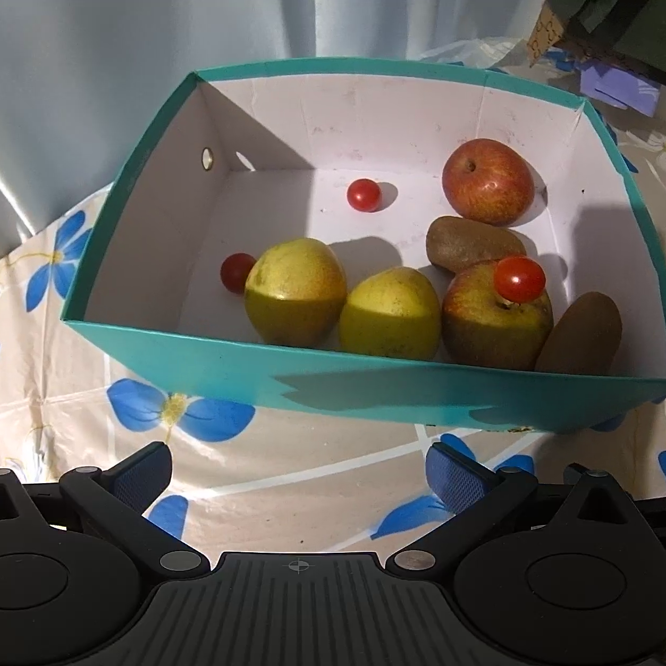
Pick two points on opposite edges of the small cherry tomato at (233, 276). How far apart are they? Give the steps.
Actual span ≈ 2.7 cm
Endpoints: (228, 290), (242, 253)
Apparent span = √((242 − 228)² + (290 − 253)²) = 40 px
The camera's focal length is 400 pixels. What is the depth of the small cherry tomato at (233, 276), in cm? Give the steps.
Distance = focal length × actual span ÷ apparent span = 400 × 2.7 ÷ 40 = 27.0 cm
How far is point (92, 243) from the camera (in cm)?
17.4
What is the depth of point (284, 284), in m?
0.209
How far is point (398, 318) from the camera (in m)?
0.192
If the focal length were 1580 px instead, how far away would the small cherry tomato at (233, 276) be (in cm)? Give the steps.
Distance = focal length × actual span ÷ apparent span = 1580 × 2.7 ÷ 40 = 106.7 cm
